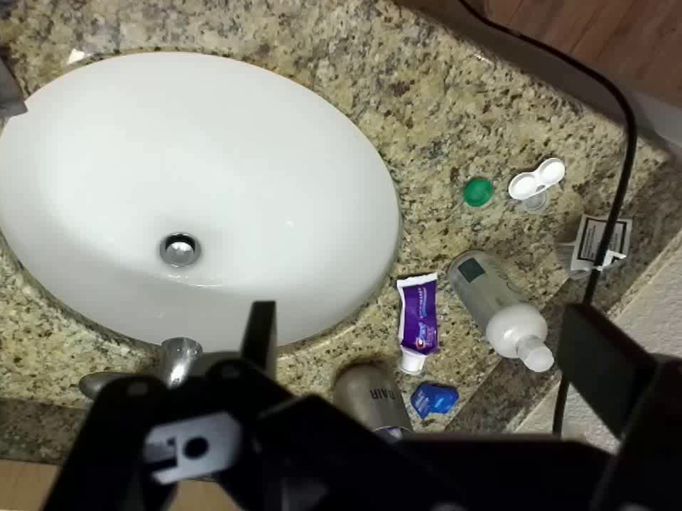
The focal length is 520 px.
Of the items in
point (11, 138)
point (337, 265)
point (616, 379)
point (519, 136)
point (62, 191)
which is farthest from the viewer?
point (337, 265)

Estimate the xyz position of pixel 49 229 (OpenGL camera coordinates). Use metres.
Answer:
(-0.285, 0.025, -0.500)

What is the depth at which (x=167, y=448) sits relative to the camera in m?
0.108

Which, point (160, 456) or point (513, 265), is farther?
point (513, 265)

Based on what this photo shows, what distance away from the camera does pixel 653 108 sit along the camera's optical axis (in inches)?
24.57

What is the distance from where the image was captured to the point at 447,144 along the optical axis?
535 millimetres

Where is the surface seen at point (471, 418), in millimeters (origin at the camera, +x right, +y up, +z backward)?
(186, -234, -752)

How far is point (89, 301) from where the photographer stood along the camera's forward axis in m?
0.553

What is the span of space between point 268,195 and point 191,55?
0.151m

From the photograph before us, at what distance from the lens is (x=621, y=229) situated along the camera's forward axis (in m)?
0.612

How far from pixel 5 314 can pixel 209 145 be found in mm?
283

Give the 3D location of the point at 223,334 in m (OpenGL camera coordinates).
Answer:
(-0.140, -0.094, -0.615)

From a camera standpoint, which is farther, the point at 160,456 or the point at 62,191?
the point at 62,191

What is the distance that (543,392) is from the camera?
2.186 ft

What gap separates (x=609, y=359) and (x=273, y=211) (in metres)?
0.436

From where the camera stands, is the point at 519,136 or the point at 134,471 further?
the point at 519,136

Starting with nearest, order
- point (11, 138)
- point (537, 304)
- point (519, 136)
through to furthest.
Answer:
point (11, 138) → point (519, 136) → point (537, 304)

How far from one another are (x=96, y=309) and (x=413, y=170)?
37.1 centimetres

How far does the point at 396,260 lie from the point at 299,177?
0.519 feet

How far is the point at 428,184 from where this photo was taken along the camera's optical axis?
557 mm

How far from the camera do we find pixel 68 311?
0.551m

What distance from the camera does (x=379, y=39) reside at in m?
0.462

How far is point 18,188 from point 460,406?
2.065 ft
